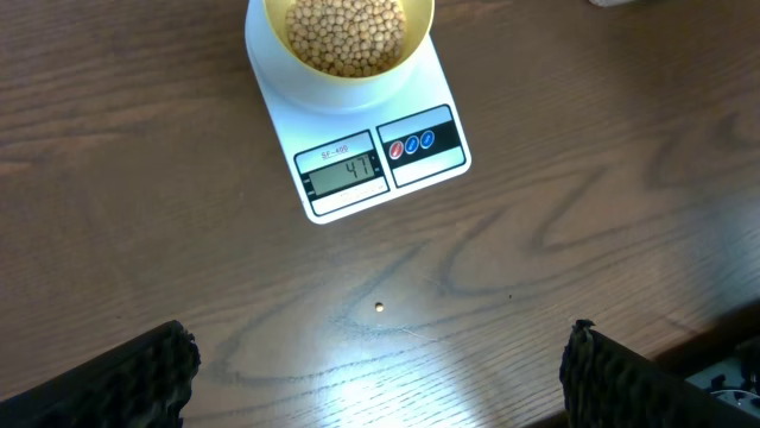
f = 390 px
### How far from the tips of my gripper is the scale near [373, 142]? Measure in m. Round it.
Roughly 0.25 m.

